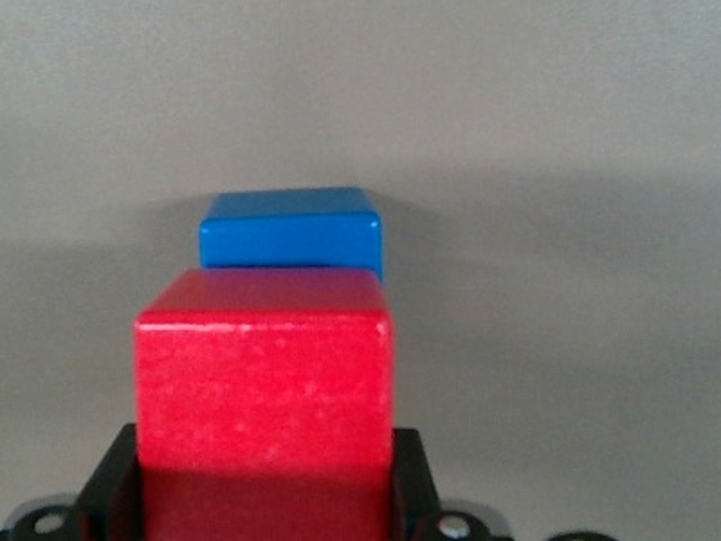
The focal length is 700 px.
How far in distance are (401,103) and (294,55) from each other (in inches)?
1.51

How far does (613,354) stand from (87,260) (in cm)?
18.9

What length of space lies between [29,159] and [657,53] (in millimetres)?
211

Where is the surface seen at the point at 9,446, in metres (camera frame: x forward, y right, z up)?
(0.250, -0.127, -0.064)

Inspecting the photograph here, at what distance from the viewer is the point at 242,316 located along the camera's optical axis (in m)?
0.136

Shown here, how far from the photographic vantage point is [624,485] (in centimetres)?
27.4

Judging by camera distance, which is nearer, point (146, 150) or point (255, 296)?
point (255, 296)

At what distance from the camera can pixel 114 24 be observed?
0.699 feet

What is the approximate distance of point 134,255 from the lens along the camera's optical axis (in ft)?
0.770

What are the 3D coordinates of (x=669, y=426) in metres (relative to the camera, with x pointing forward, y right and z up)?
(0.268, 0.114, -0.057)

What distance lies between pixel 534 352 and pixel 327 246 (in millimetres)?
104

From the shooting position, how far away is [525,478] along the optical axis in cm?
27.0

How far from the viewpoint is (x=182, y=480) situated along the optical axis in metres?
0.139

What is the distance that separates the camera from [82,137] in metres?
0.222

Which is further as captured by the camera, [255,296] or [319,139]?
[319,139]

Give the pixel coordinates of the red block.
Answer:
[265,381]

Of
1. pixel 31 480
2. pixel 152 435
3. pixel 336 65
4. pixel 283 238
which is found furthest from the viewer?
pixel 31 480

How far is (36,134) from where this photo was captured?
0.221 meters
